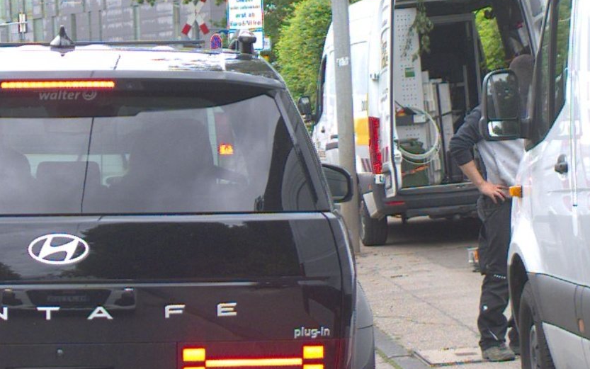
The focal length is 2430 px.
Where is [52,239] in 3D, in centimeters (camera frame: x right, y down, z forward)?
(-67, 15, 663)

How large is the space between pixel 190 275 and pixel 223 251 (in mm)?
119

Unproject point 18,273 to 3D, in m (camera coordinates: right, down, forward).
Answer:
(-0.76, 0.24, 6.69)

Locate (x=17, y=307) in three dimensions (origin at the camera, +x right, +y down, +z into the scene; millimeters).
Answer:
(-762, 336, 6649)

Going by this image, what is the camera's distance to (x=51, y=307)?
21.8 feet

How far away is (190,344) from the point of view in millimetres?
6709

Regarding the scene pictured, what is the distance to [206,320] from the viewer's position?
21.6 ft

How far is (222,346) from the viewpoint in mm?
6632

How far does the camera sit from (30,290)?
6430 millimetres

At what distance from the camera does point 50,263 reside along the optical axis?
21.2ft

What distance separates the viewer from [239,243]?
6.66 m

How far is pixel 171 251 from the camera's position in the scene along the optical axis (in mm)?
6661

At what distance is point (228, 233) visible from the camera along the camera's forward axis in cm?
667
